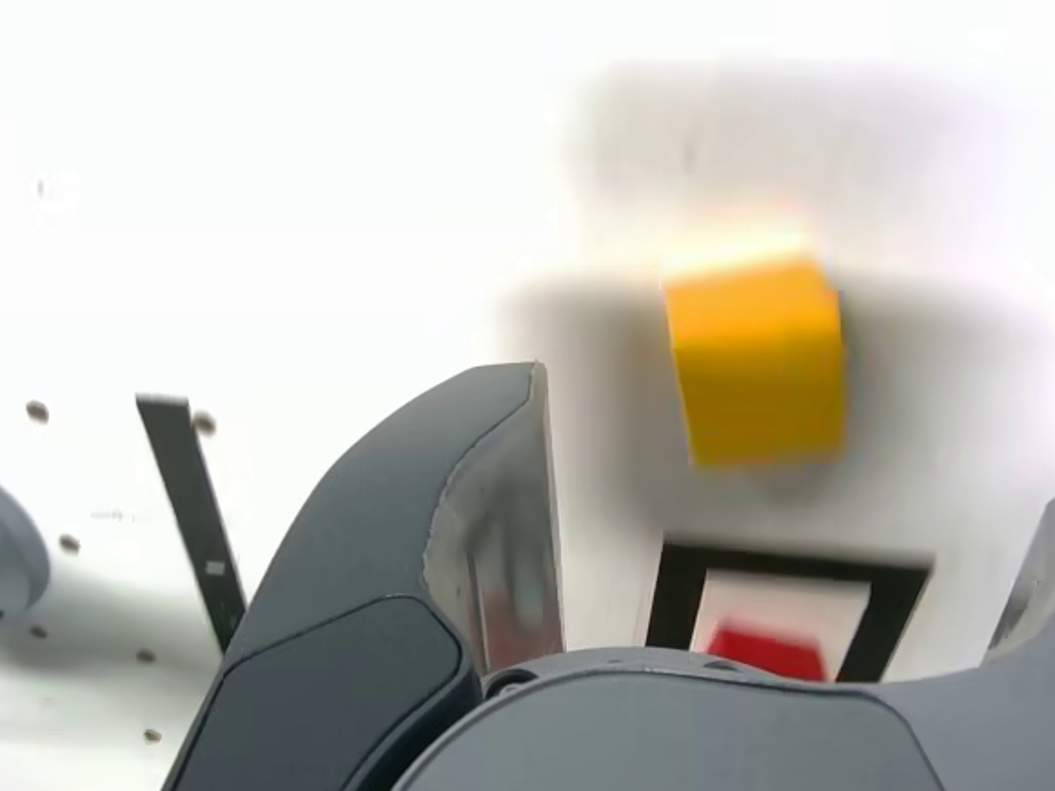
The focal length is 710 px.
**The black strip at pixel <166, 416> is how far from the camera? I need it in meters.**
0.252 meters

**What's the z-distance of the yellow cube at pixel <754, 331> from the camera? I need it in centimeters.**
17.2 centimeters

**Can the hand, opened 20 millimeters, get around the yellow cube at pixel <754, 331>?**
nope

